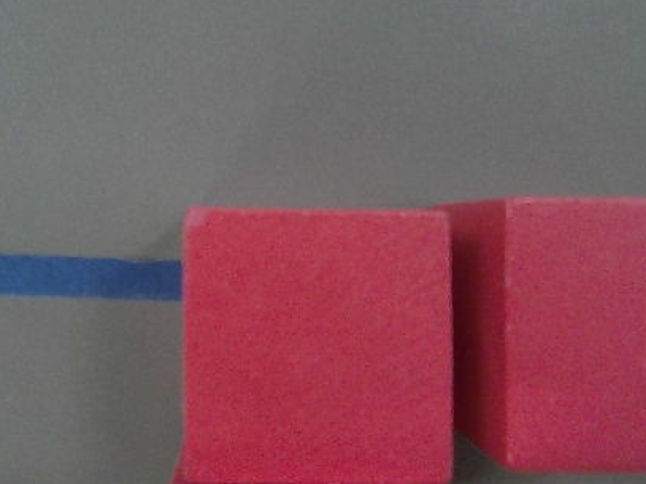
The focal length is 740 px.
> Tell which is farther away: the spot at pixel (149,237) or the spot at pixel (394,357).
the spot at pixel (149,237)
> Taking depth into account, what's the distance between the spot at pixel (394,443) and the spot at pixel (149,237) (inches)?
approx. 3.1 in
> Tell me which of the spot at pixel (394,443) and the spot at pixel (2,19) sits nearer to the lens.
the spot at pixel (394,443)
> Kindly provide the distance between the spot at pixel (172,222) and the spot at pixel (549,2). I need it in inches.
approx. 4.4 in
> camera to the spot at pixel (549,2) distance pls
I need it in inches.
approx. 7.6 in
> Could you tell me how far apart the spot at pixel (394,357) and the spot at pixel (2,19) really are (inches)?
approx. 4.9 in
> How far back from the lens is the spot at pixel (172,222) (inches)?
approx. 7.1 in
